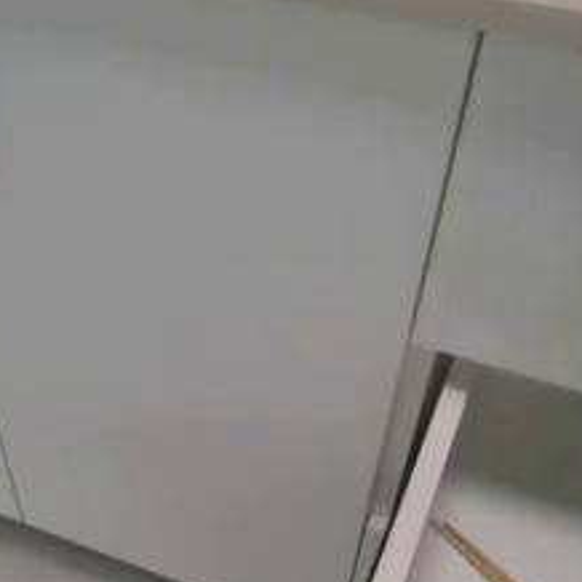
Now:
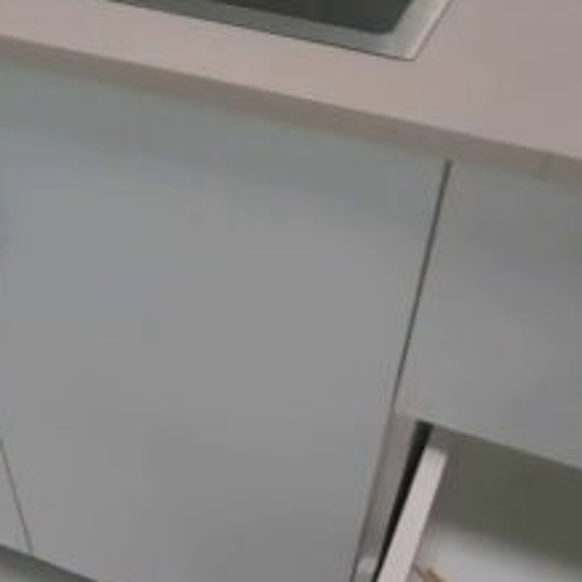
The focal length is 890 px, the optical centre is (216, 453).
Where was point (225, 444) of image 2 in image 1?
[228, 388]
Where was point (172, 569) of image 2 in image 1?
[170, 534]
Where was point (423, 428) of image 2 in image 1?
[442, 361]
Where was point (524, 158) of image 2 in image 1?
[565, 23]
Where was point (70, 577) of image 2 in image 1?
[64, 549]
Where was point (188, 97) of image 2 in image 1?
out of view
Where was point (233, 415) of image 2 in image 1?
[236, 353]
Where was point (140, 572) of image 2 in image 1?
[136, 538]
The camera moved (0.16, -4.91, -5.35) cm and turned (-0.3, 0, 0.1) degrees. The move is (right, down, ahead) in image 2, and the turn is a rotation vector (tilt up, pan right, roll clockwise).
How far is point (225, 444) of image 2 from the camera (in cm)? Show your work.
Same point in image 1: (228, 388)
Lens distortion: small
Corrected for the turn = (228, 388) rotated by (0.3, 0, -0.1) degrees = (228, 383)
Disparity in y = 383 - 444 = -61 px
Pixels from centre = 383 - 453 = -70 px
Depth = (focal length * move down - pixels from centre * move ahead) / disparity = (890 * (-4.91) - (-70) * (-5.35)) / (-61) = (-4369.9 - 374.5) / (-61) = -4744.4 / (-61) = 77.8 cm
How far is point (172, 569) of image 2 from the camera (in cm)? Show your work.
Same point in image 1: (170, 534)
Lens distortion: small
Corrected for the turn = (170, 534) rotated by (0.3, 0, -0.1) degrees = (170, 529)
Disparity in y = 529 - 569 = -40 px
Pixels from centre = 529 - 453 = 76 px
Depth = (focal length * move down - pixels from centre * move ahead) / disparity = (890 * (-4.91) - 76 * (-5.35)) / (-40) = (-4369.9 - (-406.6)) / (-40) = -3963.3 / (-40) = 99.1 cm
